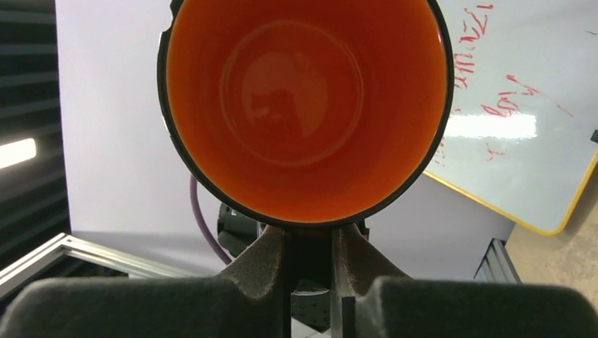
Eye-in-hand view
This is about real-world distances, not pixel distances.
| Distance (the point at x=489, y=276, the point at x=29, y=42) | 224.4 cm |
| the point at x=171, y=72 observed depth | 10.0 cm |
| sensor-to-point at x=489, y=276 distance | 62.9 cm |
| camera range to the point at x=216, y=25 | 11.7 cm |
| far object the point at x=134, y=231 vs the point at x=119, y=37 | the point at x=134, y=231 |
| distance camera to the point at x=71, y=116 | 78.2 cm |
